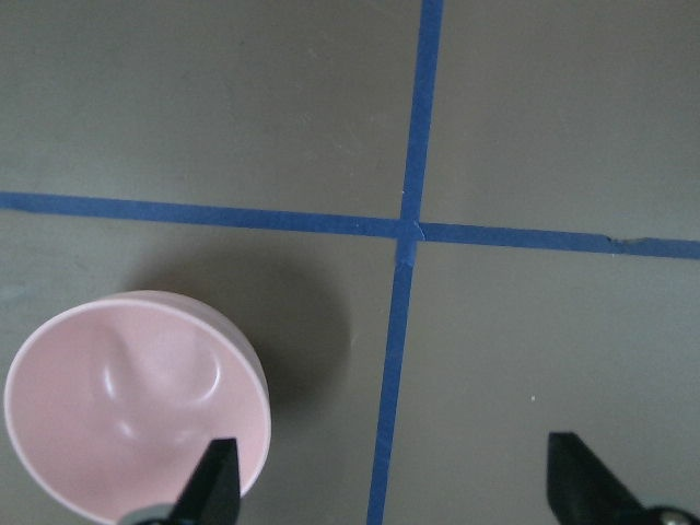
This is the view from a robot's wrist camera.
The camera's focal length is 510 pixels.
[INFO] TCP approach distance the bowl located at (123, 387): 117 mm
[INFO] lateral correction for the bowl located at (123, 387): Left
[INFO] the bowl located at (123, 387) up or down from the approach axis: Down
